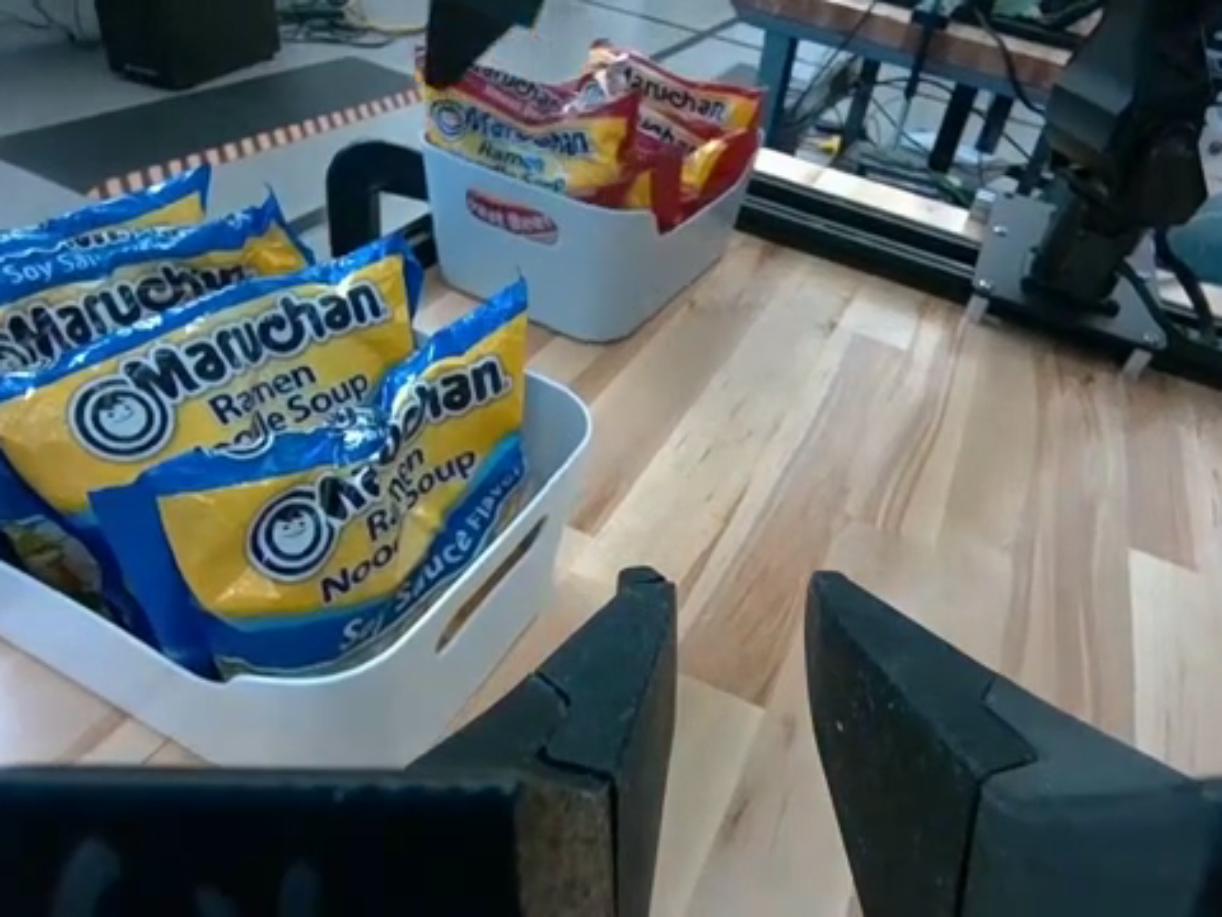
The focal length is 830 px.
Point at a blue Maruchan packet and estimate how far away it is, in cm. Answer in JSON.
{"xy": [288, 546], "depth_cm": 19.6}
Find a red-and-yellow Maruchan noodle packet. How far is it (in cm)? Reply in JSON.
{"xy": [716, 103], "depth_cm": 49.0}
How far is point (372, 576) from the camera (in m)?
0.216
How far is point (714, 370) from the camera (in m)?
0.459
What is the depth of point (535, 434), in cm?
29.1
